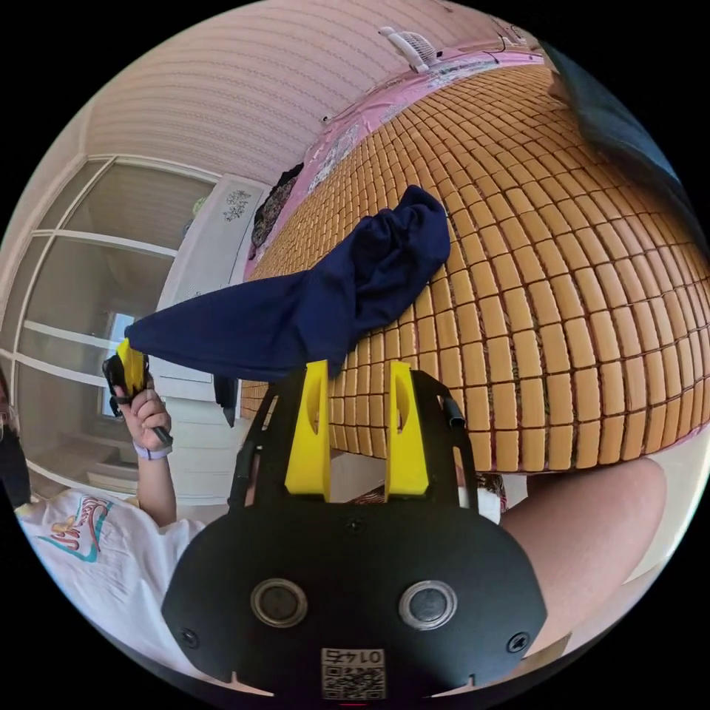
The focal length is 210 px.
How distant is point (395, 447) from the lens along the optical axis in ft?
0.227

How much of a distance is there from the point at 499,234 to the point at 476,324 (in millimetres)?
90

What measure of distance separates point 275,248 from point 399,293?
28.79 inches

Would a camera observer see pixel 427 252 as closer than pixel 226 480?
Yes

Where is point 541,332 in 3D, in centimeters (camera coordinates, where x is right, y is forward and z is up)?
(13.5, 11.4, 2.1)

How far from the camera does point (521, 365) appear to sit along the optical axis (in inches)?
4.85

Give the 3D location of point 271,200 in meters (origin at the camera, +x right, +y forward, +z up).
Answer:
(-0.448, 0.842, 0.847)

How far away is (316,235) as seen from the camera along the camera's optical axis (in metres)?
0.430

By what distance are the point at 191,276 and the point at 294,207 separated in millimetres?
771

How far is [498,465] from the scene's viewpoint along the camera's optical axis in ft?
0.408

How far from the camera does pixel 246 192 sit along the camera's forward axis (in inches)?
44.14

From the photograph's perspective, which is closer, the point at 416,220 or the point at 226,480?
the point at 416,220

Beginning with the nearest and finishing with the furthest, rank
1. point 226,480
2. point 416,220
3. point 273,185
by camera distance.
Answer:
point 416,220 → point 226,480 → point 273,185

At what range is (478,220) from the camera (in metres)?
0.153

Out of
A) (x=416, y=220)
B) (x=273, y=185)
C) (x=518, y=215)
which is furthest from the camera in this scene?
(x=273, y=185)

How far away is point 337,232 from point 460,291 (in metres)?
0.306

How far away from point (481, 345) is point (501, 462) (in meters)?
0.093

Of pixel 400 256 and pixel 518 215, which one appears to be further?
pixel 400 256

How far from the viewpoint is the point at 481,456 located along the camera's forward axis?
136mm

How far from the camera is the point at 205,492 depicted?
2.974 feet

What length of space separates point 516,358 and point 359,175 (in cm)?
46.9

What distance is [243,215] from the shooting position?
1110 millimetres

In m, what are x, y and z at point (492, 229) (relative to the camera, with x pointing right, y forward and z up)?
(0.125, 0.144, 0.122)
